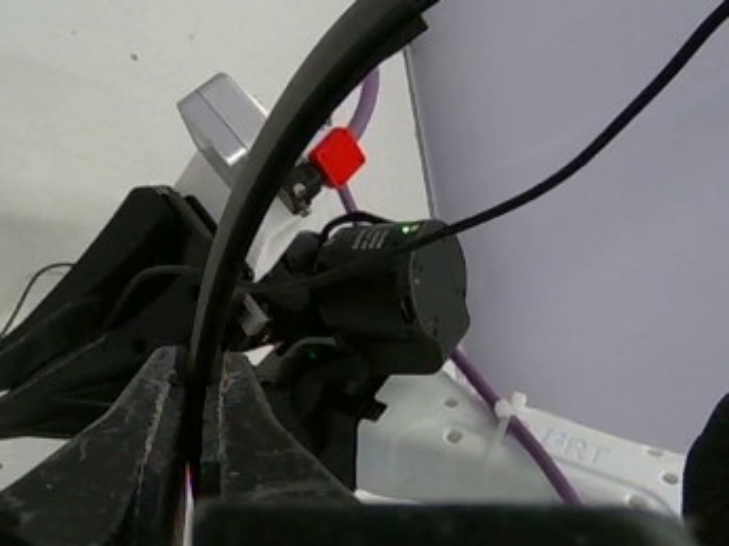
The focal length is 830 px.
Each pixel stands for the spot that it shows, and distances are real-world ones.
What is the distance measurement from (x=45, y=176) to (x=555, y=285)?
1.821ft

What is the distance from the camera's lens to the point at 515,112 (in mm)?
956

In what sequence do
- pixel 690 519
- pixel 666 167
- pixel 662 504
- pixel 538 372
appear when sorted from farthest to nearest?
pixel 538 372
pixel 666 167
pixel 662 504
pixel 690 519

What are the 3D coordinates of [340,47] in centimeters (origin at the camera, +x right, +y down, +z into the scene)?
(-0.3, -2.9, 10.9)

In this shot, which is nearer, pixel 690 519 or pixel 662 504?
pixel 690 519

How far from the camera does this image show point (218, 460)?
92 millimetres

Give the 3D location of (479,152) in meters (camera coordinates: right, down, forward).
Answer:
(0.128, -0.137, 0.976)

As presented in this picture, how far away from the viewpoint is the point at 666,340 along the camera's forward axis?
32.98 inches

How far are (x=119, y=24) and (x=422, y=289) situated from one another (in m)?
0.41

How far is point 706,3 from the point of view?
0.84 meters

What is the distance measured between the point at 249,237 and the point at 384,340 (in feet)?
0.90

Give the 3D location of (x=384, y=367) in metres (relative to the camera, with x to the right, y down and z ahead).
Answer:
(0.009, 0.046, 0.405)

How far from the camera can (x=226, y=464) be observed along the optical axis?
0.09 m

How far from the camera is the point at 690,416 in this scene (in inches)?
32.25

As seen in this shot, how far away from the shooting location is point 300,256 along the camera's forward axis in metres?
0.41

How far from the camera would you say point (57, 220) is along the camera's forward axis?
55.4cm

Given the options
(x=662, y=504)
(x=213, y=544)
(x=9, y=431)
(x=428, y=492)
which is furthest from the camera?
(x=428, y=492)

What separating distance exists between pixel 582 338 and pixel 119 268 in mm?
641

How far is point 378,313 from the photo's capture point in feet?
1.23

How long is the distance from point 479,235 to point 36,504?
90.9cm

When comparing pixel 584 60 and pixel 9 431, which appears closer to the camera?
pixel 9 431

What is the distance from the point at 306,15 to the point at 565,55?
28.5cm

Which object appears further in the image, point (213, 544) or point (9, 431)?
point (9, 431)
